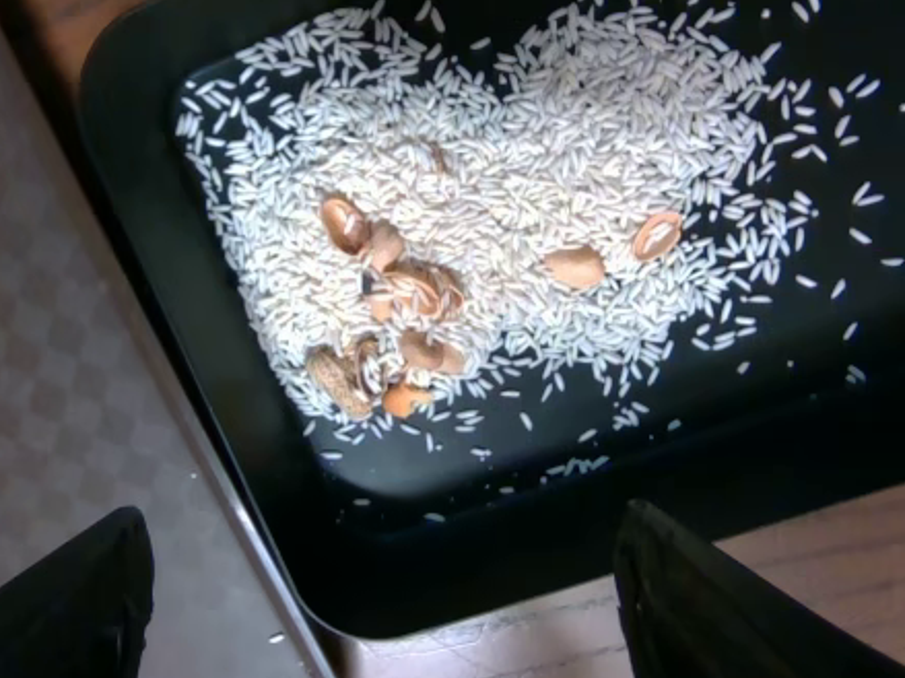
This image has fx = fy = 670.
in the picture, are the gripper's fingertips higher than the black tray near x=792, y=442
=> No.
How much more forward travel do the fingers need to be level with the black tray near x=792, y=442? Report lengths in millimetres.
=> 103 mm.
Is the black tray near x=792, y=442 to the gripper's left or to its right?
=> Right.
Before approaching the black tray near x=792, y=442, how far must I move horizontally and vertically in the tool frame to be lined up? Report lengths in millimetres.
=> Right by 132 mm, down by 51 mm.
